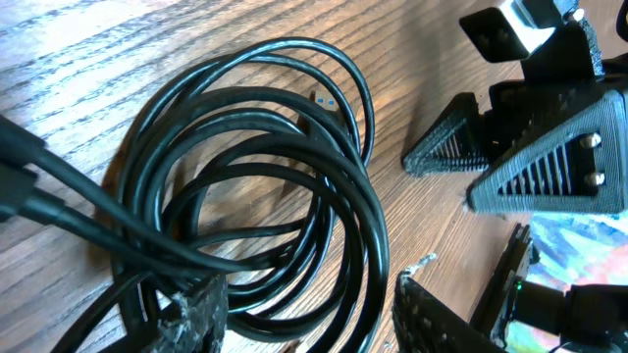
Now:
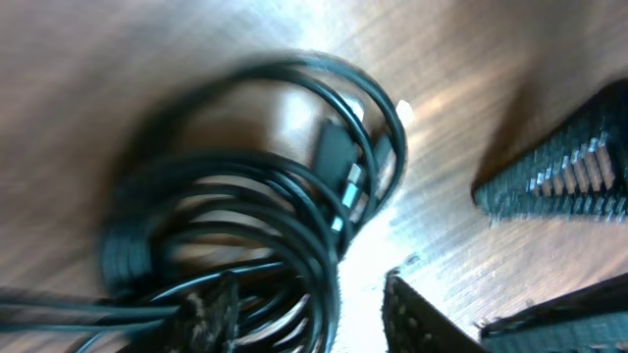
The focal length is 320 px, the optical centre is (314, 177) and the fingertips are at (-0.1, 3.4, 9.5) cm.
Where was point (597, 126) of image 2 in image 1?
[460, 116]
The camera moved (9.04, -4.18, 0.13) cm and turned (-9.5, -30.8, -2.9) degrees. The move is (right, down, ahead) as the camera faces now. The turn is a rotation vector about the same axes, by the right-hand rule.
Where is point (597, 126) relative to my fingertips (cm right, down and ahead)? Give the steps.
In image 1: (460, 116)
Lens distortion: small
With the camera's turn undone = (460, 116) rotated by (9.5, 30.8, 2.9) degrees = (811, 18)
Parallax in x = 811 - 597 = 214 px
Pixels from centre = 811 - 314 = 497 px
Depth = (focal length × move right - pixels from centre × move ahead) / parallax = (320 × 9.04 - 497 × 0.13) / 214 = (2892.8 - 64.61) / 214 = 2828.19 / 214 = 13.2 cm
Right of the camera = (x - centre x) × depth / focal length = (597 - 314) × 13.2 / 320 = 11.7 cm
Down from the camera = (y - centre y) × depth / focal length = (126 - 177) × 13.2 / 320 = -2.1 cm
From the fingertips = (right, down, depth) - fingertips = (11.7, -2.1, 13.2) - (-0.1, 3.4, 9.5) = (11.8, -5.5, 3.7) cm
Between the fingers? no
